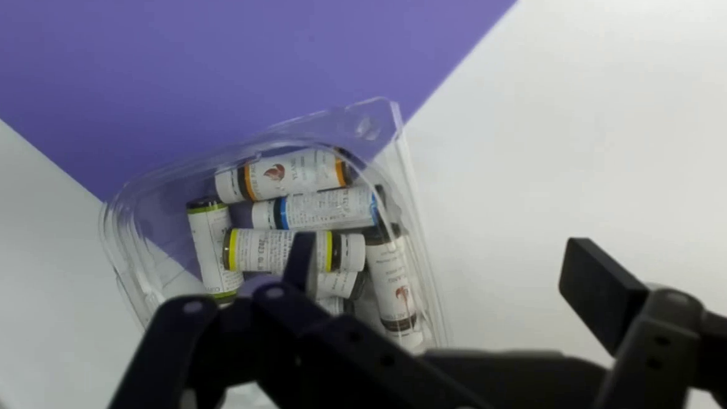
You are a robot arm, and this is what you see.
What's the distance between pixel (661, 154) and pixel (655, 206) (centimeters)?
3 centimeters
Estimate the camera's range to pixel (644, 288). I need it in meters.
0.13 meters
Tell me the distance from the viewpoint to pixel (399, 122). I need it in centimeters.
27 centimeters
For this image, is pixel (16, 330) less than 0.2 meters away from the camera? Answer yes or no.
no
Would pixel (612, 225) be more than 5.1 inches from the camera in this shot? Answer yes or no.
yes
